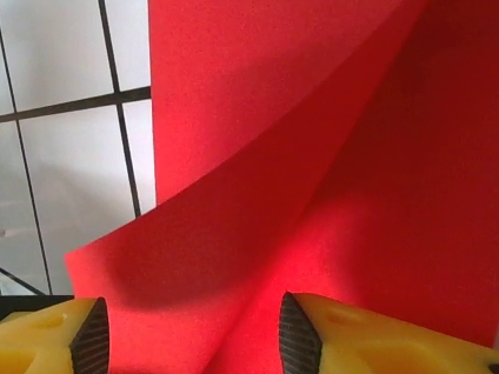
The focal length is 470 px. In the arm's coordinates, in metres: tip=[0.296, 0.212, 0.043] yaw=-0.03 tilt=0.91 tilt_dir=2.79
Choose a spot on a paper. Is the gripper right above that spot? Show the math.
Paper: pixel (338, 155)
Going straight down, the gripper lands at: (278, 279)
Offset right in the image ≈ 0.011 m
Offset up in the image ≈ 0.031 m
Image right, in the arm's axes = (cos(yaw), sin(yaw)) = (cos(-0.03), sin(-0.03)) = (1.000, -0.030)
Image up, in the arm's axes = (-sin(yaw), cos(yaw)) = (0.030, 1.000)
Move = offset right * image right + offset up * image up = 0.011 * (1.000, -0.030) + 0.031 * (0.030, 1.000) = (0.012, 0.031) m
Target = tip + move = (0.296, 0.212) + (0.012, 0.031) = (0.308, 0.243) m
Length of the move = sqrt(0.012^2 + 0.031^2) = 0.033 m
Lined up (within 0.02 m)? 0.033 >= 0.02, so no
